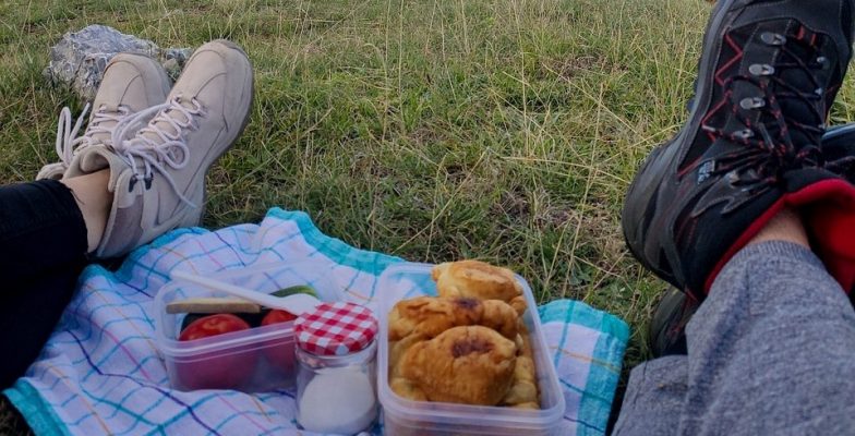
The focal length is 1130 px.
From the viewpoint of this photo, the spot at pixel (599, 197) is 128 cm away.
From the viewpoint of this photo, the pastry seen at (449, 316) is 91 cm away.
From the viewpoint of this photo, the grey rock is 156 cm away.
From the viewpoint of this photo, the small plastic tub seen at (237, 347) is 96 cm away.
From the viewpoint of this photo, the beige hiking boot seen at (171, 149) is 122 cm away.
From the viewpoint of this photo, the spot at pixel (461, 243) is 120 cm away.
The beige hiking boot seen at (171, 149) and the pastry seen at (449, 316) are 46 cm apart.
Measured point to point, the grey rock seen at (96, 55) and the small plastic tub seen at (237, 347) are 75 cm apart.
